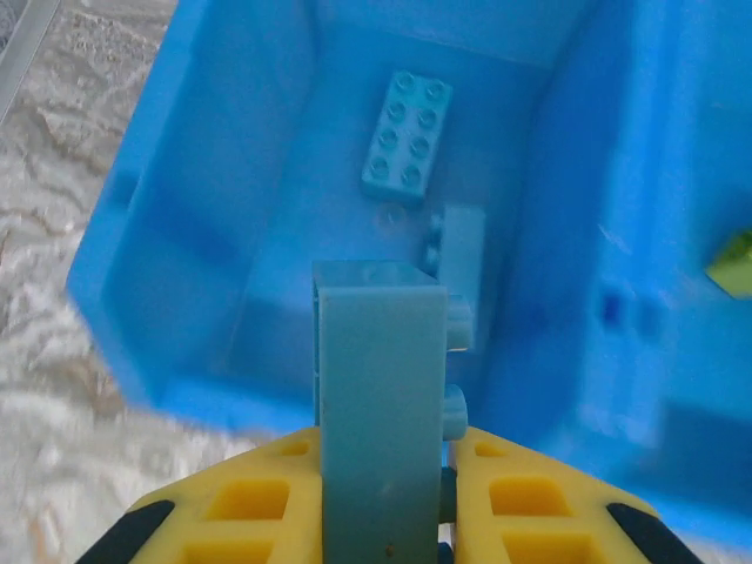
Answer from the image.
> Suppose the square lime green brick at (730, 270) was accidentally set down in the light blue lego at (401, 159)'s spot. To return it, should it go left or right in this view?
right
> If the arm adds an item to the right end of the row formed by the square lime green brick at (730, 270) and the light blue lego at (401, 159), which one does it go next to, the light blue lego at (401, 159) or the square lime green brick at (730, 270)?
the square lime green brick
